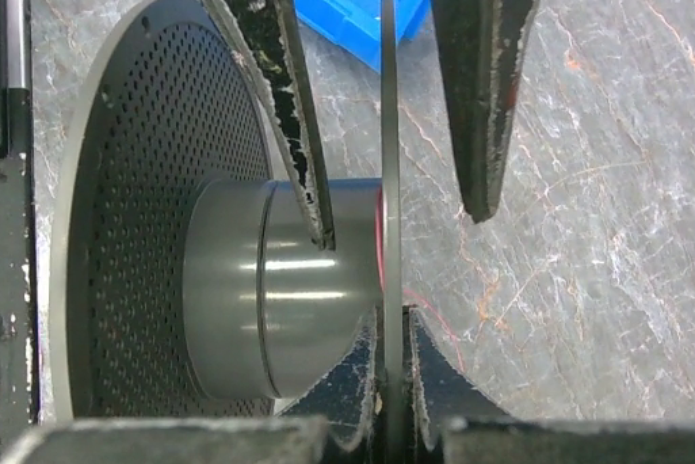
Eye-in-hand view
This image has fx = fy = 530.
1. How much reach is still needed along the approach axis to get level with the dark perforated spool at pixel 174,121, in cm?
5 cm
2. how much do we shift the wrist sideways to center the fingers on the blue bin at pixel 344,12
1: 3 cm to the left
2: 3 cm to the right
1
3. Forward distance along the gripper's axis, fingertips to the blue bin at pixel 344,12?
1: 14 cm
2: 29 cm
2
4. Does the dark perforated spool at pixel 174,121 lie left or right of the jaws?
1: left
2: right
1
